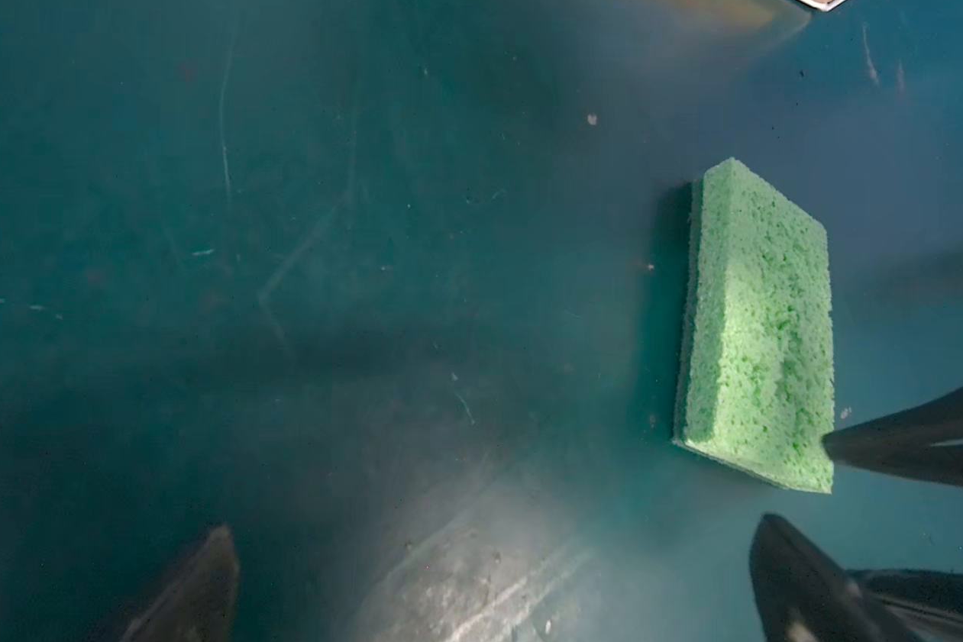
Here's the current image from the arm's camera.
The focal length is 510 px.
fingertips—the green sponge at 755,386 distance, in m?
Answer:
It measures 0.139m.
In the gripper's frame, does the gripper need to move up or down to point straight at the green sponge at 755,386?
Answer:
It's down in the gripper's frame.
